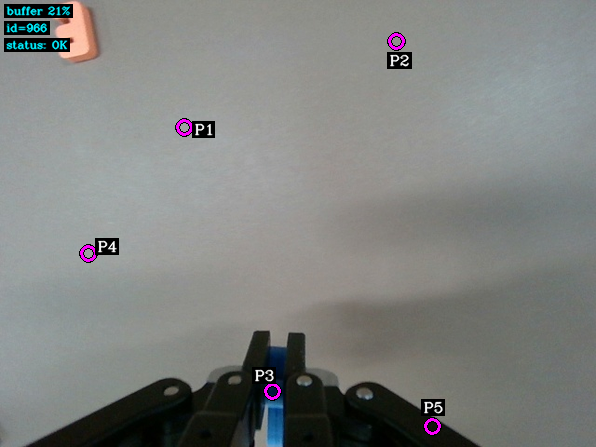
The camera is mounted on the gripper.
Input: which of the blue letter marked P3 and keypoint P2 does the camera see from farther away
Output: Keypoint P2.
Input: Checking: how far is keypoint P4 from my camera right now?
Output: 240 millimetres.
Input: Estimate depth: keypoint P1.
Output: 224 millimetres.
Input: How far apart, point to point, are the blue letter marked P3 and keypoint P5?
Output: 58 millimetres.
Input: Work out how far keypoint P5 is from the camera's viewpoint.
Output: 95 millimetres.
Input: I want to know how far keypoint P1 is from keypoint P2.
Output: 135 millimetres.
